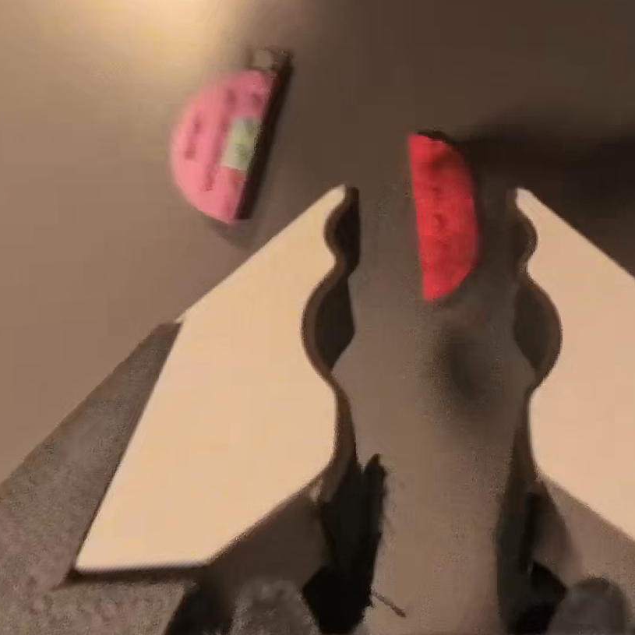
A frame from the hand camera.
**Depth estimate for the pink half-round brick at [223, 136], please. Use a full sentence.**
The camera's distance to the pink half-round brick at [223, 136] comes out to 19.0 centimetres.

**What's the distance between the red half-round brick at [443, 217] and the pink half-round brick at [223, 136]? Use a full sentence.**
The distance from the red half-round brick at [443, 217] to the pink half-round brick at [223, 136] is 7.0 centimetres.

**Guess how far the red half-round brick at [443, 217] is from the lens. Use a full sentence.**
The distance between the lens and the red half-round brick at [443, 217] is 16.9 centimetres.

**Where along the depth axis is pixel [554, 597], counting from the camera? Use a full sentence.**
From the look of it, pixel [554, 597] is 15.1 centimetres from the camera.

**What's the camera depth reading for pixel [69, 336]? Use a full sentence.**
In camera coordinates, pixel [69, 336] has a depth of 20.2 centimetres.

